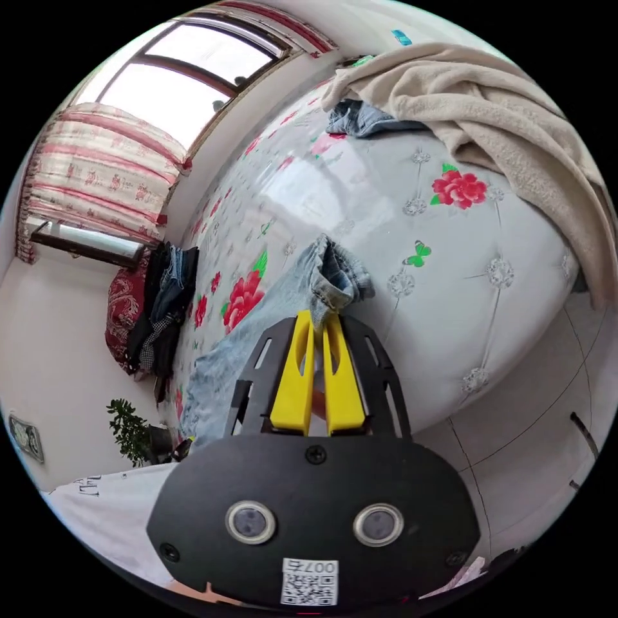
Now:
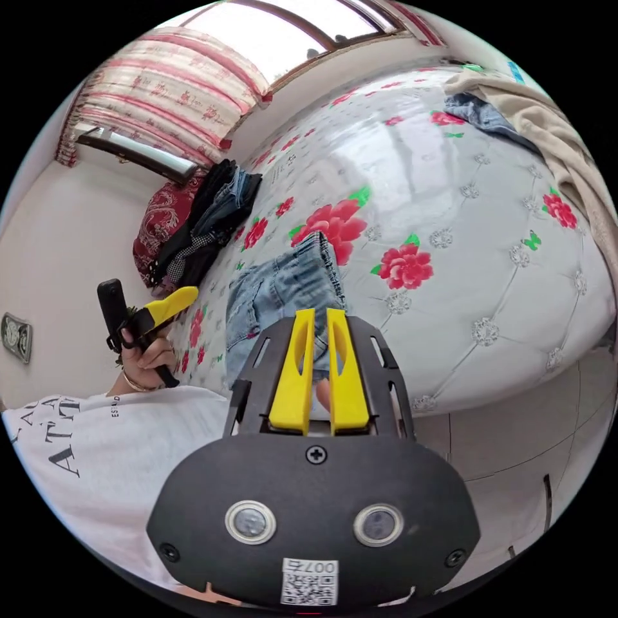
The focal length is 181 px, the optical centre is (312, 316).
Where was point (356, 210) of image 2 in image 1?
[259, 281]
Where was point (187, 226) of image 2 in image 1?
[144, 314]
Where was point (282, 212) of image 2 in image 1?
[214, 289]
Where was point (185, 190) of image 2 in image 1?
[138, 272]
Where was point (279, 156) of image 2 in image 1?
[208, 223]
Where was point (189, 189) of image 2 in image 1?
[141, 271]
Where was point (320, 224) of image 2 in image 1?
[238, 300]
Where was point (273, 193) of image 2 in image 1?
[207, 267]
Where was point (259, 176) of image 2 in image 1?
[195, 249]
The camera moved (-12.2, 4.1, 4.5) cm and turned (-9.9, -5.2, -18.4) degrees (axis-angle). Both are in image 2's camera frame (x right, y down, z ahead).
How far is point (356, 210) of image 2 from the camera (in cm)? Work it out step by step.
Same point in image 1: (259, 281)
Lens distortion: too large to triangulate
Depth: about 30.0 cm
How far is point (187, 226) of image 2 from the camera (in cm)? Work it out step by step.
Same point in image 1: (144, 314)
Lens distortion: too large to triangulate
Depth: about 68.4 cm
